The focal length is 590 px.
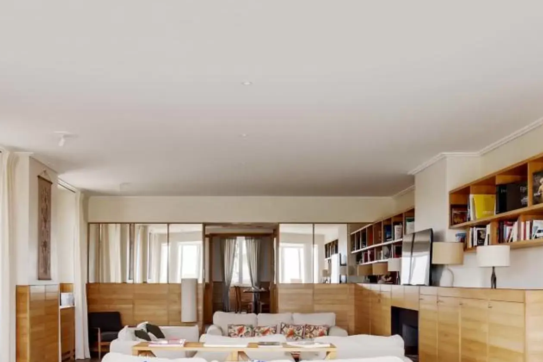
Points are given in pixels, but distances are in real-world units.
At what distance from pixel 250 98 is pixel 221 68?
0.72m

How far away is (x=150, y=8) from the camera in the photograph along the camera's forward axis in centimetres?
319

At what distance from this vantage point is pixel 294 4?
3205mm

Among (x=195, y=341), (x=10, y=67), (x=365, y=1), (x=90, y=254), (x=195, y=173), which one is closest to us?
(x=365, y=1)

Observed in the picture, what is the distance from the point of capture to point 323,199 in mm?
10574

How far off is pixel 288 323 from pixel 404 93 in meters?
4.06

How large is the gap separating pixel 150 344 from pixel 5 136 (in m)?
2.62

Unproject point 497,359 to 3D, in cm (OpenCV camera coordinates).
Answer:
(177, 142, 463)

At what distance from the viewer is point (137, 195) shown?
1026 cm

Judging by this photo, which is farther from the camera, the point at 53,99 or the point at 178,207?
the point at 178,207

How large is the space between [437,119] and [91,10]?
3328 millimetres

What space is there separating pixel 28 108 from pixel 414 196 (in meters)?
5.50

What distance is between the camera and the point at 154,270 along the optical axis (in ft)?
33.1

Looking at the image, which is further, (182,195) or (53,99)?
(182,195)

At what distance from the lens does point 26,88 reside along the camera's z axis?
4451 mm

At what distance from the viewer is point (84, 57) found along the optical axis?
3832 mm

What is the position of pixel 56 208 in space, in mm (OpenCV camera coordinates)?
(-2960, 391, 7986)

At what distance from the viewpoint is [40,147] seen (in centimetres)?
642

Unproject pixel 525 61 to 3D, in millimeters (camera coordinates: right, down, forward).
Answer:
(1599, -724, 4064)

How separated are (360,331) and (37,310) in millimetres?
5193

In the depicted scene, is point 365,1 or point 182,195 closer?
point 365,1

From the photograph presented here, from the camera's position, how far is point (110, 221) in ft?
33.5

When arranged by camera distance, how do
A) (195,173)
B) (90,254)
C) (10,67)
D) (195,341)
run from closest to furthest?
(10,67) < (195,341) < (195,173) < (90,254)
